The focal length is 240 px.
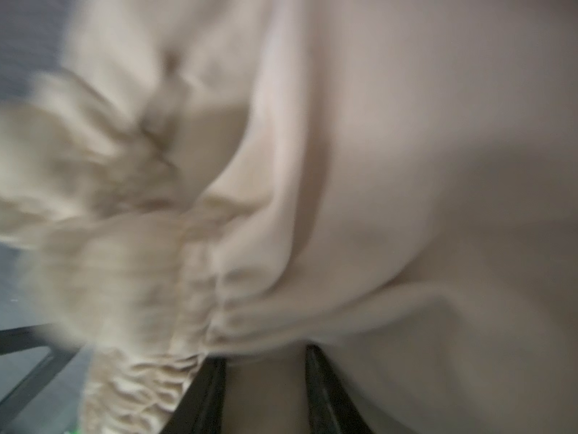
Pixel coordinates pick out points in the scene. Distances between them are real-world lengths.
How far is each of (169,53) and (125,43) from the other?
0.046 ft

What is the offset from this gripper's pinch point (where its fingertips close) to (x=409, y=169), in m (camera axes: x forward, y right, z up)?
(-0.019, 0.044, 0.064)

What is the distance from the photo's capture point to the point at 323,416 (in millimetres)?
72

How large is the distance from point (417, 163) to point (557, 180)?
34 millimetres

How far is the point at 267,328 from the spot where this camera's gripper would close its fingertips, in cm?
2.1

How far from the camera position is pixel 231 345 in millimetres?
80

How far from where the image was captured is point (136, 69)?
0.065 metres

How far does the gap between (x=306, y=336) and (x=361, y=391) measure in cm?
2.8

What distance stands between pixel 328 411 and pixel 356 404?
2.8 cm

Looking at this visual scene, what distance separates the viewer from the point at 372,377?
8.7 cm

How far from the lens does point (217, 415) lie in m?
0.074

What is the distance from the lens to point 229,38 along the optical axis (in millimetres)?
64

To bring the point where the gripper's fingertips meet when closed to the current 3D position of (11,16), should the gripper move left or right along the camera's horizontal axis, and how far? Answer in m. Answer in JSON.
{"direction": "left", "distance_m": 0.127}

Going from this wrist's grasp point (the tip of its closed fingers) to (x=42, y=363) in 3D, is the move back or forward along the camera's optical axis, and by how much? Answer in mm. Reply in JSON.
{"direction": "forward", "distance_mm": 29}

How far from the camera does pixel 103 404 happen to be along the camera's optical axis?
8.9cm

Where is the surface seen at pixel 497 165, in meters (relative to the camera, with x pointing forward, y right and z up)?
(0.072, 0.057, 0.013)

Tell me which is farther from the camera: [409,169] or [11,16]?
[11,16]

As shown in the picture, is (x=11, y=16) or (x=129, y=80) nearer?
(x=129, y=80)

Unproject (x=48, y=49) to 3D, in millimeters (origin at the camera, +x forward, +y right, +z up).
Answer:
(104, -111, 73)

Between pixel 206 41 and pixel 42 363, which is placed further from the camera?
pixel 42 363

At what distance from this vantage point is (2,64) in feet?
0.388

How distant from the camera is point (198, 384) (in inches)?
2.73

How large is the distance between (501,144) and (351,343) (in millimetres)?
71

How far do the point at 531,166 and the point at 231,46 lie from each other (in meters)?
0.086

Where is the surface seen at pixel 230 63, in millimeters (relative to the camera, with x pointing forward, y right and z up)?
(65, -16, 39)
